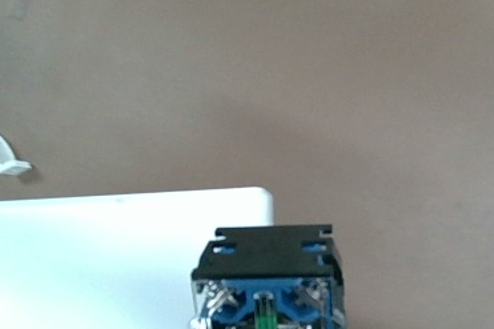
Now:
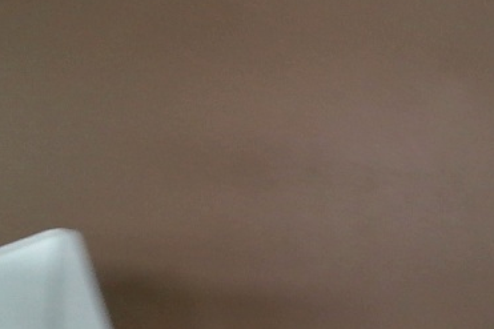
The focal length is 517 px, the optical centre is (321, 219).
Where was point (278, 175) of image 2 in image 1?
[427, 200]
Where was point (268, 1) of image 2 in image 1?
[464, 47]
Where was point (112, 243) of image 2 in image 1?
hidden
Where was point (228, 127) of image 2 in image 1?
[395, 146]
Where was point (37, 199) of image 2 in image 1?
[221, 161]
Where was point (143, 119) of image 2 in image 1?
[325, 119]
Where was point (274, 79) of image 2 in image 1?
[449, 115]
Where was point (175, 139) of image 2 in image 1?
[347, 143]
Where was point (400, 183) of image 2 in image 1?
out of view
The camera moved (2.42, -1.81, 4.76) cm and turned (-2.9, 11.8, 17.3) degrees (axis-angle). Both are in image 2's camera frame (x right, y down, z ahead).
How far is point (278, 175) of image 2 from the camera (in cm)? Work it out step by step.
In image 1: (427, 200)
Lens distortion: small
Corrected for the turn = (427, 200) rotated by (2.9, -11.8, -17.3) degrees = (307, 160)
Parallax in x = 307 - 278 = 29 px
Pixels from centre = 307 - 321 = -14 px
Depth = (focal length * move right - pixels from centre * move ahead) / parallax = (517 * 2.42 - (-14) * 4.76) / 29 = (1251.14 - (-66.64)) / 29 = 1317.78 / 29 = 45.4 cm
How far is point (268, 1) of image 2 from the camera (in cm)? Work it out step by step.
In image 1: (464, 47)
Lens distortion: small
Corrected for the turn = (464, 47) rotated by (2.9, -11.8, -17.3) degrees = (297, 3)
Parallax in x = 297 - 268 = 29 px
Pixels from centre = 297 - 321 = -24 px
Depth = (focal length * move right - pixels from centre * move ahead) / parallax = (517 * 2.42 - (-24) * 4.76) / 29 = (1251.14 - (-114.24)) / 29 = 1365.38 / 29 = 47.1 cm
